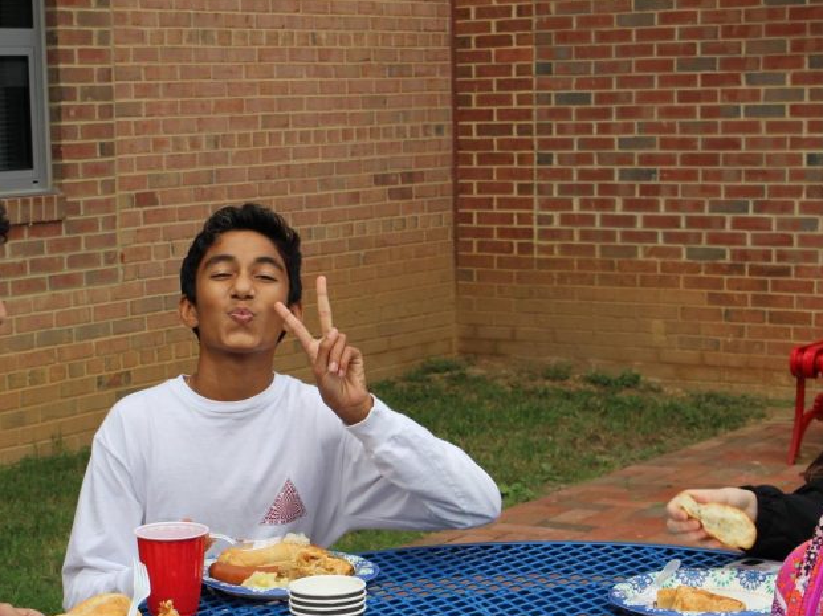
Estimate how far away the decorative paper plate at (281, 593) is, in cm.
309.2
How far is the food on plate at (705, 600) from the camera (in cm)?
291.2
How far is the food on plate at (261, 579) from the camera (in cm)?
307.2
